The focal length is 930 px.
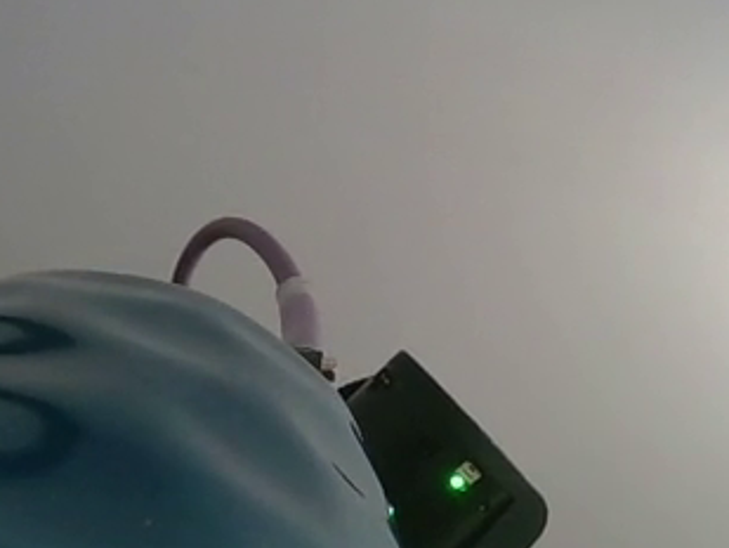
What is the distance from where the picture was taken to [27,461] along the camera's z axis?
0.069 metres

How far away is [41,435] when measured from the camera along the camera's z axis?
73 mm

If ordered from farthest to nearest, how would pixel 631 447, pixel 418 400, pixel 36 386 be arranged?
1. pixel 631 447
2. pixel 418 400
3. pixel 36 386

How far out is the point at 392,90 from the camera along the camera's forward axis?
72.9 cm

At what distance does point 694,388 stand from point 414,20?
0.366 metres

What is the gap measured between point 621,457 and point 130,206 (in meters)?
0.429

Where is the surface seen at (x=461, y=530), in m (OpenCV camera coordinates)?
(0.028, 0.074, 0.265)

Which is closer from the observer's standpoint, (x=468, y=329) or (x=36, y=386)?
(x=36, y=386)

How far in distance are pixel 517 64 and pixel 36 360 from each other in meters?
0.684

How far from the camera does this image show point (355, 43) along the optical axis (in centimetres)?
73.1

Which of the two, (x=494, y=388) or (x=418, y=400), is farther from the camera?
(x=494, y=388)

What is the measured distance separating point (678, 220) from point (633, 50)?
0.140 meters

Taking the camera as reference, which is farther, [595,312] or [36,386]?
[595,312]

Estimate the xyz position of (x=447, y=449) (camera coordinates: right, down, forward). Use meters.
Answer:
(0.024, 0.050, 0.262)

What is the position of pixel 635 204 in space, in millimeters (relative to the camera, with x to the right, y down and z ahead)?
(215, -55, 727)

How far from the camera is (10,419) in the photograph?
7.4 cm

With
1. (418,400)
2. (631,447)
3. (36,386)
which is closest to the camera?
(36,386)

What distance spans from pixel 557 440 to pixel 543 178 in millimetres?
206

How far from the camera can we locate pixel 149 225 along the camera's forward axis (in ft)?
2.362

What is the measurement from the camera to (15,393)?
80 mm

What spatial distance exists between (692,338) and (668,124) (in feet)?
0.564

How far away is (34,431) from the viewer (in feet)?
0.241

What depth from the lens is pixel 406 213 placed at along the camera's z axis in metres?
0.724
